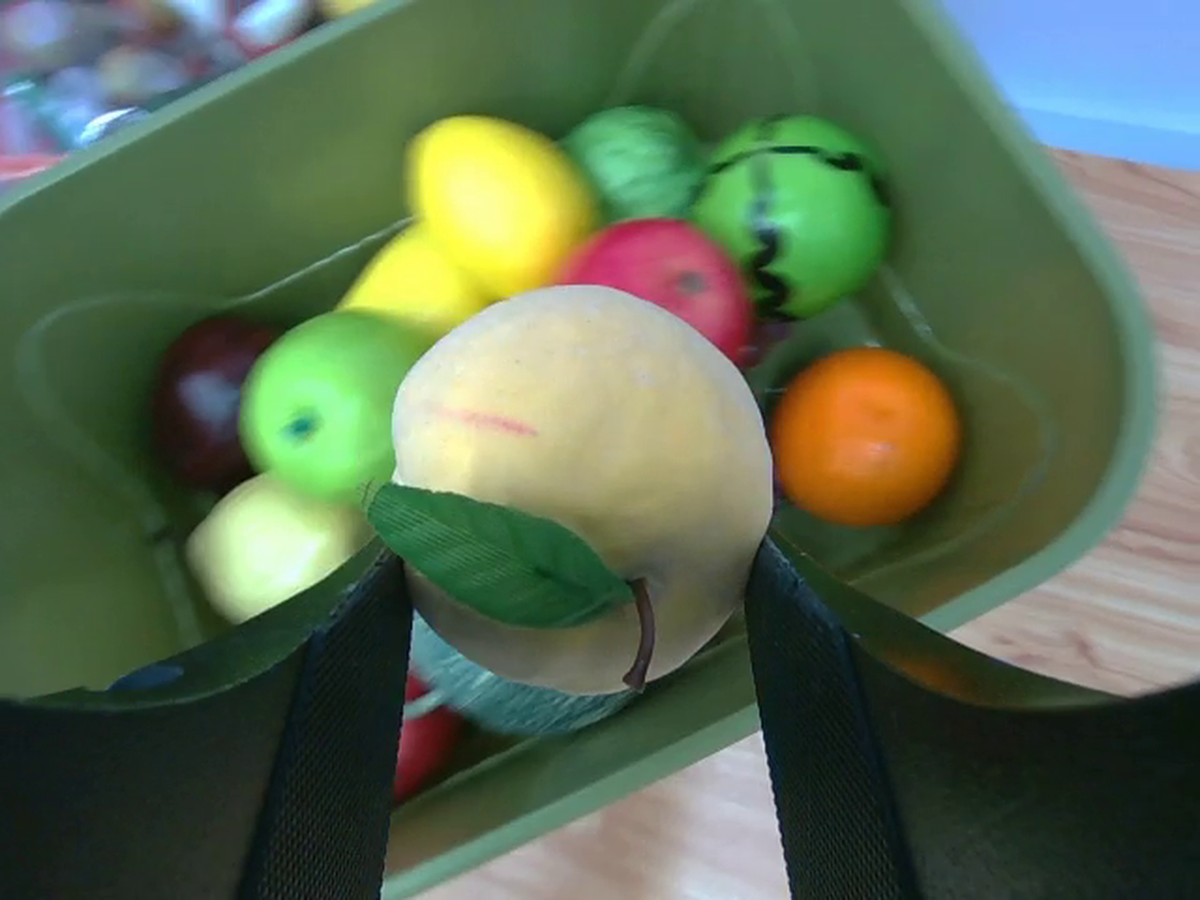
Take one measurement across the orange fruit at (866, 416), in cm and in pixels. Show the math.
Physical size ≈ 7.4 cm
Edge pixels: (866, 347), (866, 525)
Size in pixels = 525 - 347 = 178 px
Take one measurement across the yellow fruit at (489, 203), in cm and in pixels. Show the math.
Physical size ≈ 6.3 cm
Edge pixels: (444, 249), (553, 140)
Size in pixels = sqrt((553 - 444)^2 + (249 - 140)^2) = 154 px
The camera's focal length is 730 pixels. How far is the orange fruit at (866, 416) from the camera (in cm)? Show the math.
Depth = focal length * physical size / size in pixels = 730 * 7.4 / 178 = 30.3 cm
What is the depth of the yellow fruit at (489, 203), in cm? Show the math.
Depth = focal length * physical size / size in pixels = 730 * 6.3 / 154 = 29.9 cm
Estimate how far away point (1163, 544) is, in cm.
35.2
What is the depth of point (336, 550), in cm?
30.3
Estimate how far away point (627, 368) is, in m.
0.12
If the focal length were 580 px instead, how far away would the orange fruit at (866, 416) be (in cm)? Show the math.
Depth = focal length * physical size / size in pixels = 580 * 7.4 / 178 = 24.1 cm
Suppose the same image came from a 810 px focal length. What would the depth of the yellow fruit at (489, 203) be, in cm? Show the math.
Depth = focal length * physical size / size in pixels = 810 * 6.3 / 154 = 33.1 cm
